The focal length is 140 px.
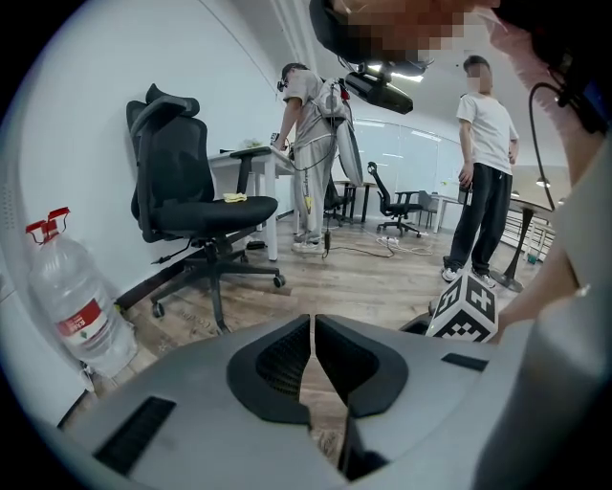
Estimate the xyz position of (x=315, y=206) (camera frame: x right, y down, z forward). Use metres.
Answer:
(0.041, -0.284, 1.014)

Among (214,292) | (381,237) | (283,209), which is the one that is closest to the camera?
(214,292)

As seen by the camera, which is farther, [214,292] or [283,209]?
[283,209]

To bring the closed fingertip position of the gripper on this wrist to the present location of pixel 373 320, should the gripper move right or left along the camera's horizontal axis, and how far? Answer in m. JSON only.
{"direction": "right", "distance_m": 0.262}

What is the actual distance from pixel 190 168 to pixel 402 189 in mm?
3744

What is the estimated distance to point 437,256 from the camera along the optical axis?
3.948 ft

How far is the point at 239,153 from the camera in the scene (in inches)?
26.21

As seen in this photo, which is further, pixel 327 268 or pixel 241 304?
pixel 327 268

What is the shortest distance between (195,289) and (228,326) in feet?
1.154

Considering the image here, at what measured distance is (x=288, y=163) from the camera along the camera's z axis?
41.62 inches

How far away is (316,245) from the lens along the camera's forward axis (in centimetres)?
116.1

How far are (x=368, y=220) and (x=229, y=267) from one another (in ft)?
9.419

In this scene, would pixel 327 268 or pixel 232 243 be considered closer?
pixel 327 268

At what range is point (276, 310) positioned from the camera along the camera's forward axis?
0.589 m

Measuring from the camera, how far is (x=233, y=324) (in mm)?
491

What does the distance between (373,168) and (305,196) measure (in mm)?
1516

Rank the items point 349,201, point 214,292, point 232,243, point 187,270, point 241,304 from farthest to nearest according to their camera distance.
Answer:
1. point 349,201
2. point 232,243
3. point 187,270
4. point 241,304
5. point 214,292

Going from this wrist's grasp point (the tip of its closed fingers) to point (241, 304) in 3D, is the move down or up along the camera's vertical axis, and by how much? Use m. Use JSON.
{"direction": "down", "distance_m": 0.217}

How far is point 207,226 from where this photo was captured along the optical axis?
1.022 ft

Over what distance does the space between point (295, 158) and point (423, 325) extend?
109.6 centimetres

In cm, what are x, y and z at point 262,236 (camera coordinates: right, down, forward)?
(-52.3, -9.9, 156.5)

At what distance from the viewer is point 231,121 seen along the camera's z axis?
966 mm

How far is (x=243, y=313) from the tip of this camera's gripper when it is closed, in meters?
0.582

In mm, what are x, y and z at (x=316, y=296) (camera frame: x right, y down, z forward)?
(38, 251, 694)

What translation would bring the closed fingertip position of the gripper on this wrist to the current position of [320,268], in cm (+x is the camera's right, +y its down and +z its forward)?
(6.8, 9.9, 84.7)

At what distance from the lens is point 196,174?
2.022 feet

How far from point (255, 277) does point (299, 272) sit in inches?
10.72
